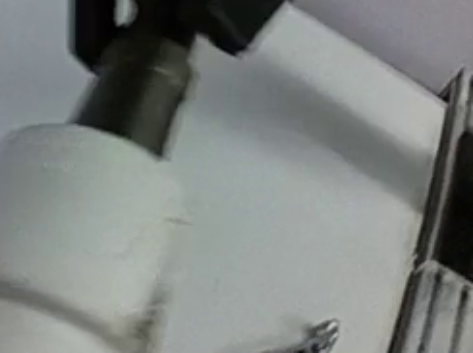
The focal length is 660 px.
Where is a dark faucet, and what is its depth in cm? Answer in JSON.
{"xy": [139, 87], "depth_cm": 12.3}
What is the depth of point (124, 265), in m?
0.09
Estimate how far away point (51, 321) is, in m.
0.08
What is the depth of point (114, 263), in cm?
8.9
